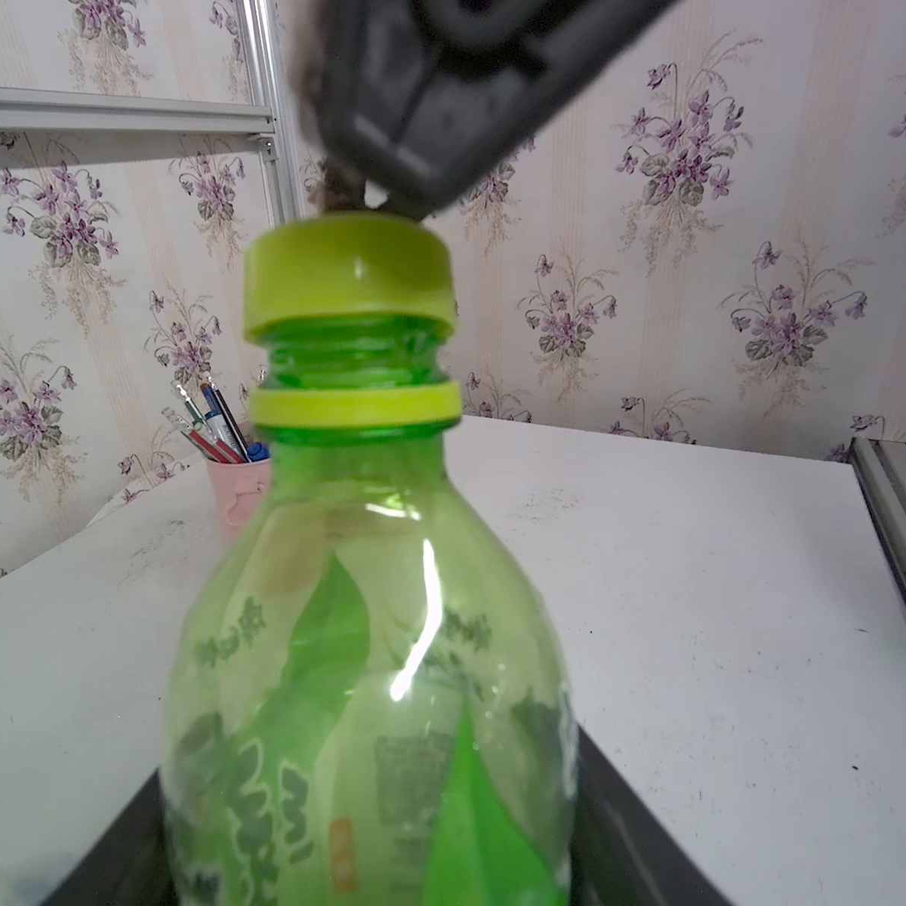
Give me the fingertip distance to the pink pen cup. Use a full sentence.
From the fingertips, the distance to the pink pen cup comes to 12.7 inches.

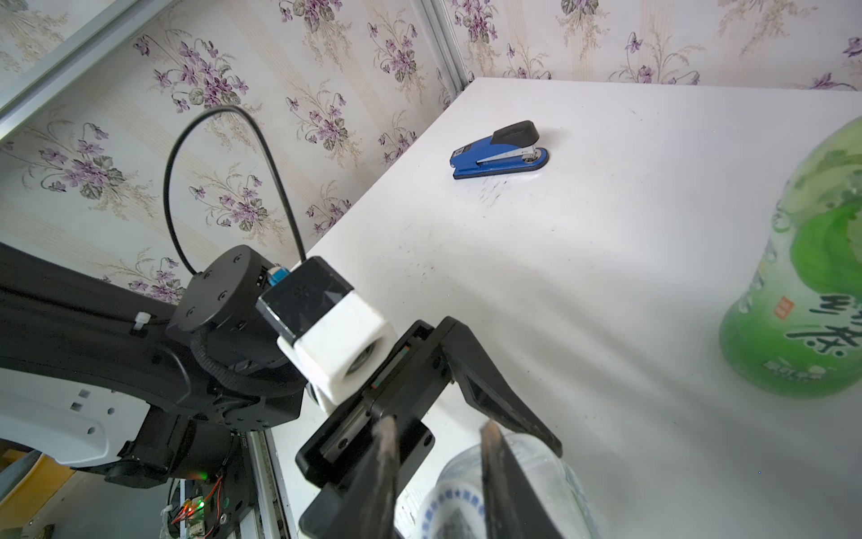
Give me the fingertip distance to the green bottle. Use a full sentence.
From the fingertips, the distance to the green bottle comes to 8.5 inches.

